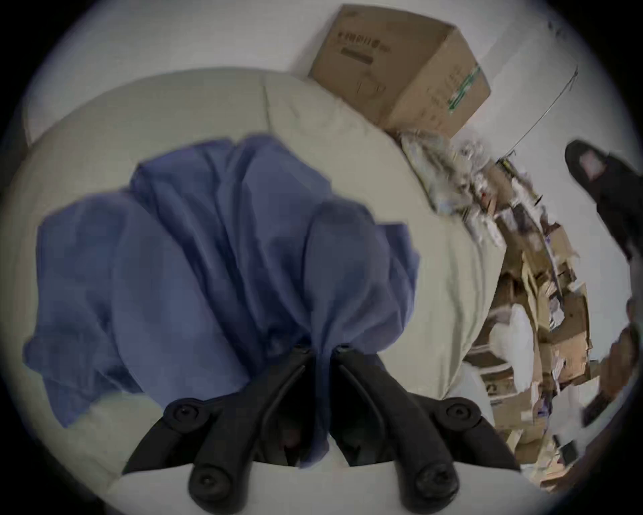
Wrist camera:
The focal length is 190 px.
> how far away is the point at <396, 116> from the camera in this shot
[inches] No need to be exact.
about 19 inches
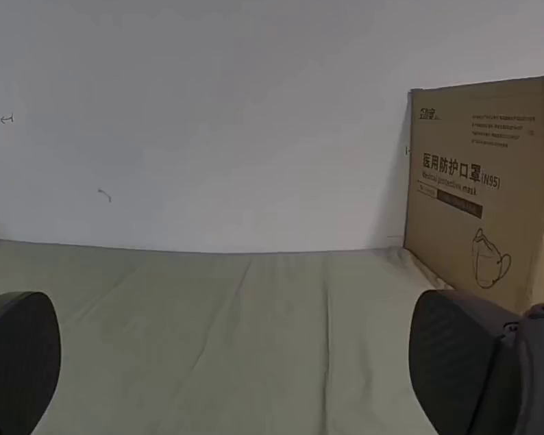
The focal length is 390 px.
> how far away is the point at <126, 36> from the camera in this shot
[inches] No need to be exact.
about 38 inches
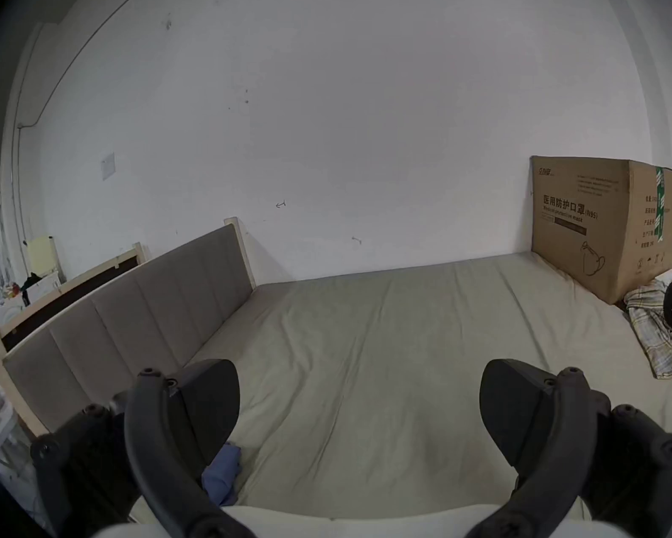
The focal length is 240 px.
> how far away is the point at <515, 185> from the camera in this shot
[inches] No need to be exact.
about 35 inches
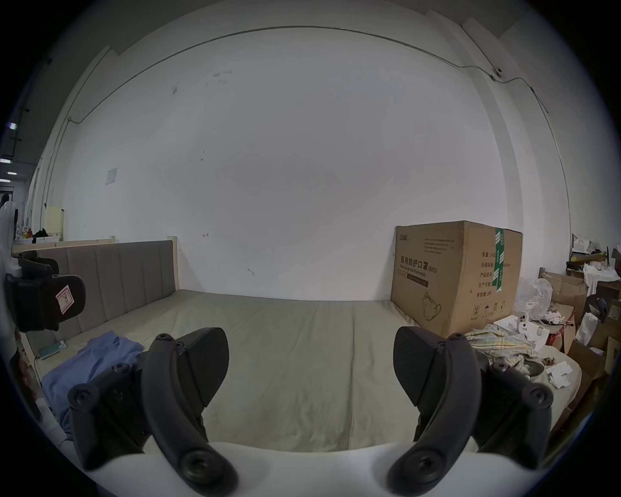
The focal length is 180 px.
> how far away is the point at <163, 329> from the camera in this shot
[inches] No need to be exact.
about 22 inches
